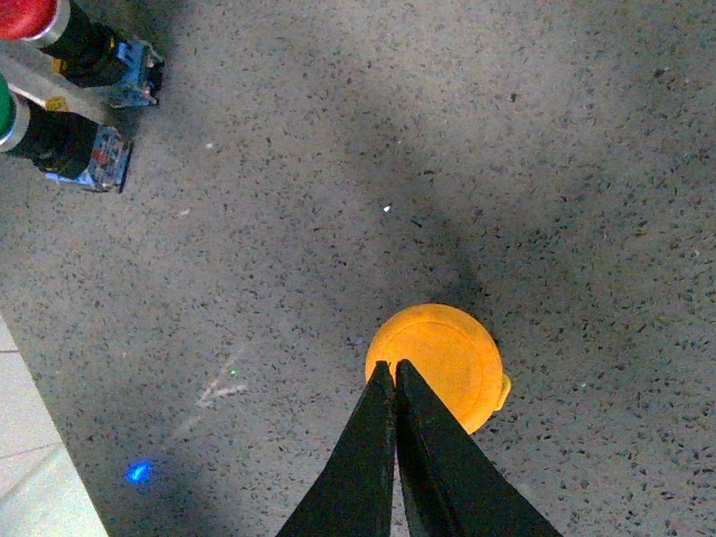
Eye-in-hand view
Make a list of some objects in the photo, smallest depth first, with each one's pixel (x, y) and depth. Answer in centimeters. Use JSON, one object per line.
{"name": "orange round lid", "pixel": [459, 359], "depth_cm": 12.0}
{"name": "green and black cylinder", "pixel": [60, 143], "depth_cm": 22.4}
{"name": "red and black cylinder", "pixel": [85, 49], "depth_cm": 22.8}

